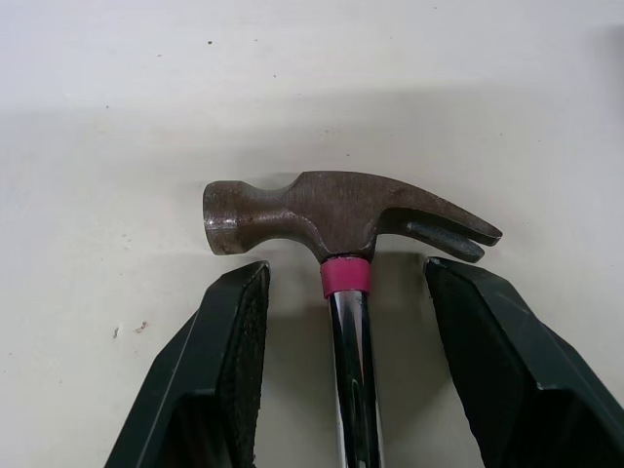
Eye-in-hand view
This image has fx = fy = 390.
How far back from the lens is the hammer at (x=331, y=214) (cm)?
Estimated at 9.3 cm.

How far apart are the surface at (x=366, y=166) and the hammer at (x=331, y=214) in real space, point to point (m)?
They're about 0.032 m apart.

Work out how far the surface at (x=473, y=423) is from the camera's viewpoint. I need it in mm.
That's 77 mm.

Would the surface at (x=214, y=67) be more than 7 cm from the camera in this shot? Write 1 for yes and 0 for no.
1

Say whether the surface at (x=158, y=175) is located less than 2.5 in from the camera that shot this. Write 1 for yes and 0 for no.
0

